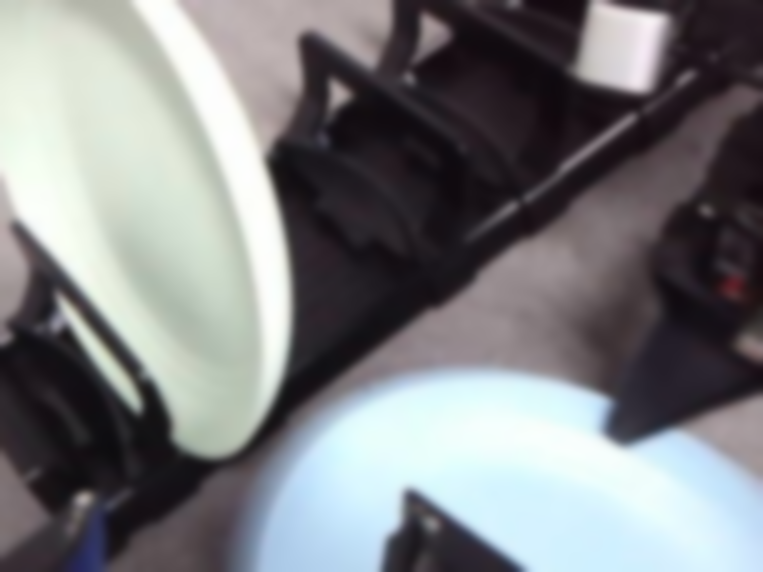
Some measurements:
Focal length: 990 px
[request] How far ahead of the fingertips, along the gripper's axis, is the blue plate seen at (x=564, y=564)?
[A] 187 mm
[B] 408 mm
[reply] [A]
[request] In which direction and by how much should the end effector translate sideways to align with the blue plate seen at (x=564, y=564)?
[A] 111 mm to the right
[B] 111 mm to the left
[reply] [A]
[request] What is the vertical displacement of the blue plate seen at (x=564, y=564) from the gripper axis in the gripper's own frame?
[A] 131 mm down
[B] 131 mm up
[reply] [A]
